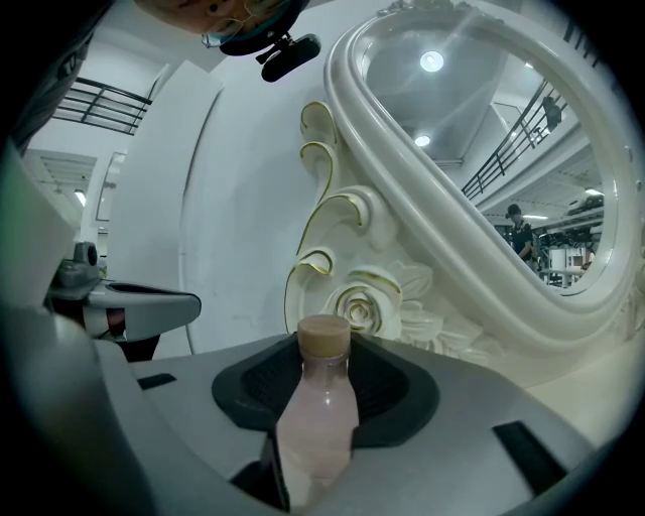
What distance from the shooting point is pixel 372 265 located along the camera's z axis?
0.13 meters

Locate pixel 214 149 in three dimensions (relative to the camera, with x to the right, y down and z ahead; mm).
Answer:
(-326, -320, 339)

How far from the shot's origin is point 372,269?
0.393ft

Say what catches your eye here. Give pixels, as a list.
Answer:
- small bottle (320, 409)

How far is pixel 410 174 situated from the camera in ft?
0.32

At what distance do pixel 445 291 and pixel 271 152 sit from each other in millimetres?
311

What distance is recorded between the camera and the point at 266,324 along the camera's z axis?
0.23 metres

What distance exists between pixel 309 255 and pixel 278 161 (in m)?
0.18

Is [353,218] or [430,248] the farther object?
[353,218]

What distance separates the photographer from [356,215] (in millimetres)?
127

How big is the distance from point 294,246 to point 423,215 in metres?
0.16

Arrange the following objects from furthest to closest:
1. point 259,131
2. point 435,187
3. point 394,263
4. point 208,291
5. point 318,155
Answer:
point 208,291
point 259,131
point 318,155
point 394,263
point 435,187

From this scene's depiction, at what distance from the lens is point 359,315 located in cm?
10.8

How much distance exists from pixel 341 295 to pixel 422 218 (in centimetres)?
8.5

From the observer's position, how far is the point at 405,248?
115mm

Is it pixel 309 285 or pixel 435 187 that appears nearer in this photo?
pixel 435 187

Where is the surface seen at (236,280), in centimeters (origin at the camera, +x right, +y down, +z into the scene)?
(-16.4, 4.5, 26.2)

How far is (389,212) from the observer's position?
0.373 feet
